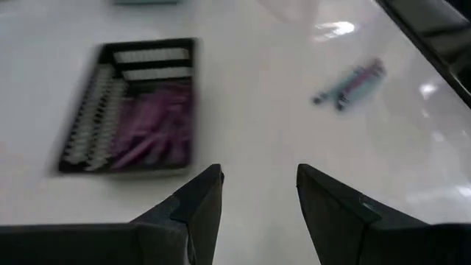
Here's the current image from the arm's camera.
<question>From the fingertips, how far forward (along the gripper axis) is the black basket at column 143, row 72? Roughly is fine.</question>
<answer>~19cm</answer>
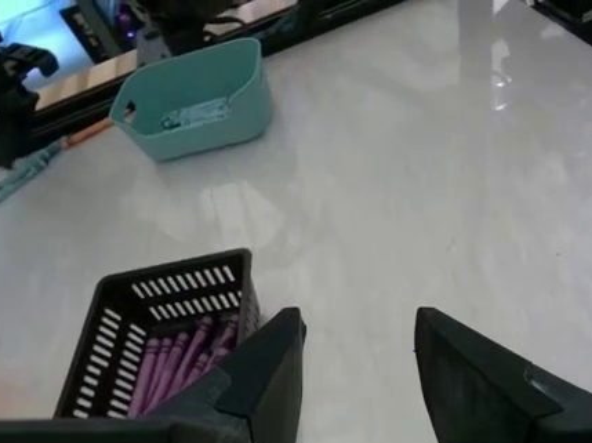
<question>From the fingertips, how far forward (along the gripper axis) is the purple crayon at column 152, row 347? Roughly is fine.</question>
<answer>~18cm</answer>
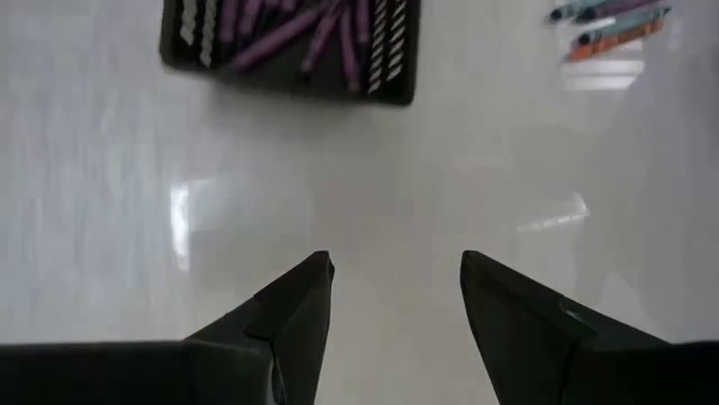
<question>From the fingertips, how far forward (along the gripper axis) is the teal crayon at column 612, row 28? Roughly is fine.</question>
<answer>~20cm</answer>
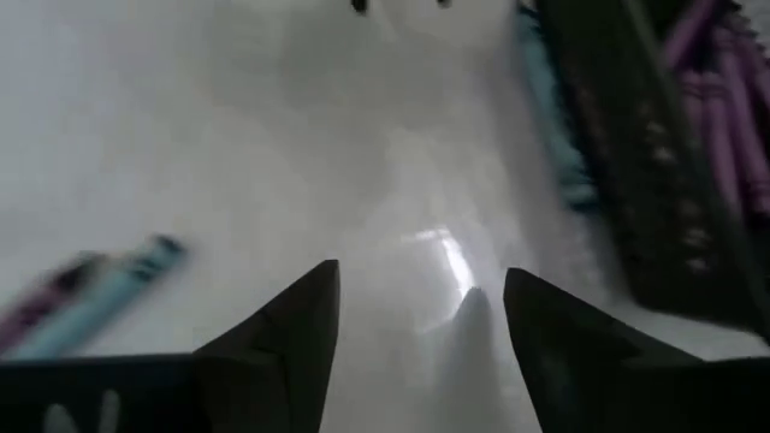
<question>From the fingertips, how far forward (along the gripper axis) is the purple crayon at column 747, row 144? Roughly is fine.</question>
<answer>~4cm</answer>
